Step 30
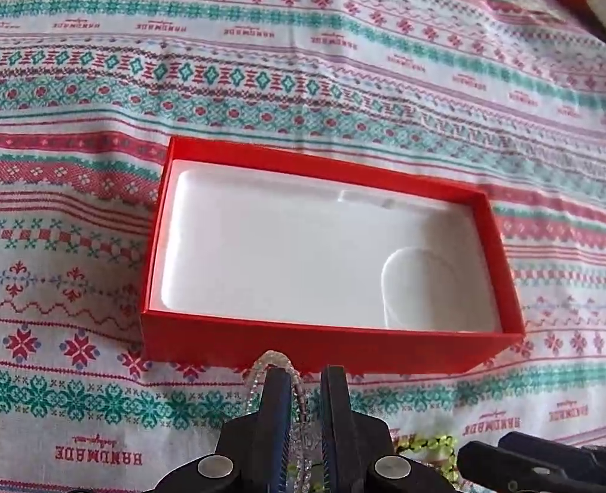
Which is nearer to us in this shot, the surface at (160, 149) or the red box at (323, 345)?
the red box at (323, 345)
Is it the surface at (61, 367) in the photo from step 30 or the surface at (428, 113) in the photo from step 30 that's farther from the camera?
the surface at (428, 113) in the photo from step 30
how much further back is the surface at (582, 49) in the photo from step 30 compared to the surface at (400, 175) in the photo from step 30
18.6 centimetres
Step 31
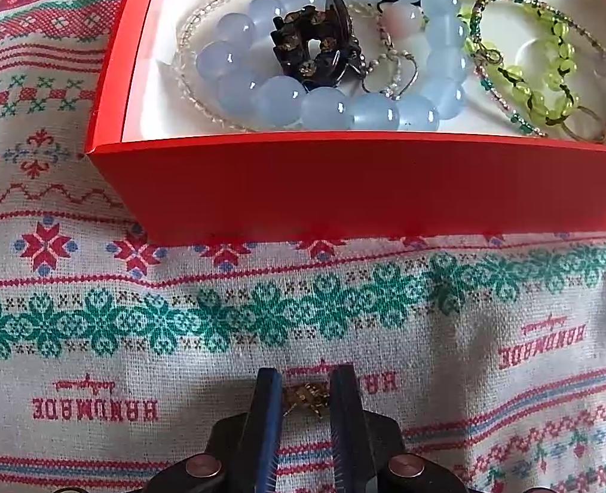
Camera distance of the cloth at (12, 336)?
12.0 centimetres
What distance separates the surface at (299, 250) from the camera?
13.9 centimetres
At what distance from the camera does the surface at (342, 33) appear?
11.1 centimetres
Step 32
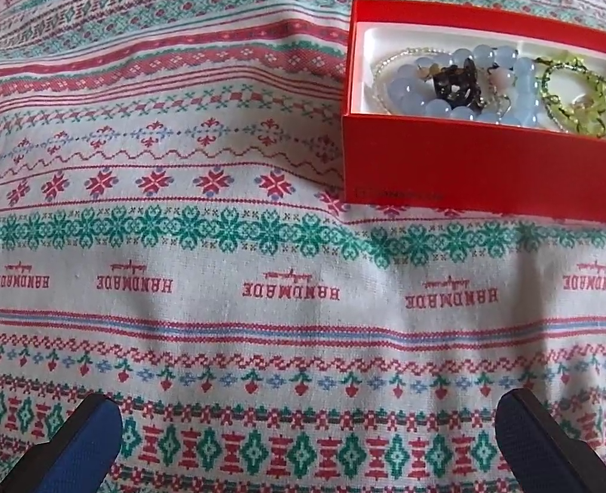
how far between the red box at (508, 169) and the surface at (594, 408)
12.5 centimetres
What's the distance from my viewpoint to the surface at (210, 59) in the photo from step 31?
11.8 centimetres
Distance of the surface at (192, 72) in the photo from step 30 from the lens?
30.6 centimetres
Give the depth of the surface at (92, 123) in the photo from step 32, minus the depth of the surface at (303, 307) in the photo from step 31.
11.5 centimetres
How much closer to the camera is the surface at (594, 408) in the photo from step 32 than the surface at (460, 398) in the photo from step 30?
8.6 centimetres
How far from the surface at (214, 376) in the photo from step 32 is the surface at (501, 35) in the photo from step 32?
25.2 centimetres
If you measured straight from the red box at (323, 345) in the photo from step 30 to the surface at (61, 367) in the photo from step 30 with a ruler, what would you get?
13.3 centimetres
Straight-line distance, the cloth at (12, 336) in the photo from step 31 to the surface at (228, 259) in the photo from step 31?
8.0 centimetres
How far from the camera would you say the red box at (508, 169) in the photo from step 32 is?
18.9 centimetres
